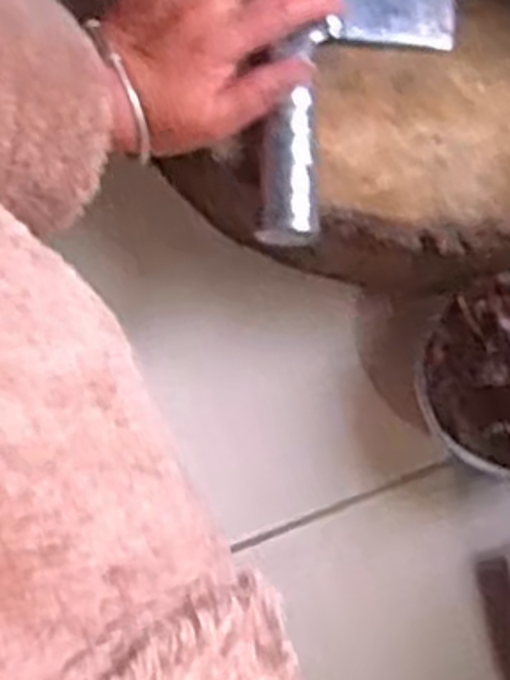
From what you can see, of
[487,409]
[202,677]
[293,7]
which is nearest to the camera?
[202,677]

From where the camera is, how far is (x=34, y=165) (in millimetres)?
476

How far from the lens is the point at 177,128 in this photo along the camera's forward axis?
1.807ft

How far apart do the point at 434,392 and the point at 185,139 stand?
0.202 metres

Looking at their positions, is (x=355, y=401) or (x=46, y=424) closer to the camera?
(x=46, y=424)

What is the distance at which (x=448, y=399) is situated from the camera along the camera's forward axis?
64.1 centimetres

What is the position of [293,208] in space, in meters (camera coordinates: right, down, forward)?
(0.018, -0.063, 0.545)

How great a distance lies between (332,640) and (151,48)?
345mm

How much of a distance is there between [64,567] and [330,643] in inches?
15.88

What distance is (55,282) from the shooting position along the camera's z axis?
0.343 metres

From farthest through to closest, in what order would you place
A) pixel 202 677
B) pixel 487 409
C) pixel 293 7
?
pixel 487 409, pixel 293 7, pixel 202 677

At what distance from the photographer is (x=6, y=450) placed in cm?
28.5

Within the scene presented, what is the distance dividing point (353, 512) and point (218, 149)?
235 millimetres

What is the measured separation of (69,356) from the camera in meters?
0.328

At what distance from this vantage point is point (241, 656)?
0.304m

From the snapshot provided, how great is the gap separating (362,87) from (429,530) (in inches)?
10.19

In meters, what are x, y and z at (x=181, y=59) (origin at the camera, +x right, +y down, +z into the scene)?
(-0.035, -0.135, 0.538)

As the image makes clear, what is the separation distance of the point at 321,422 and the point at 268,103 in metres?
0.218

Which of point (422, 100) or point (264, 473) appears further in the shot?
point (264, 473)

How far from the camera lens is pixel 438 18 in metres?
0.590

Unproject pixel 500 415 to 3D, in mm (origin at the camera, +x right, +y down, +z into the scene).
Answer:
(132, 39, 638)

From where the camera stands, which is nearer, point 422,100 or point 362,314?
point 422,100

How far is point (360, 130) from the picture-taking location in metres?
0.577
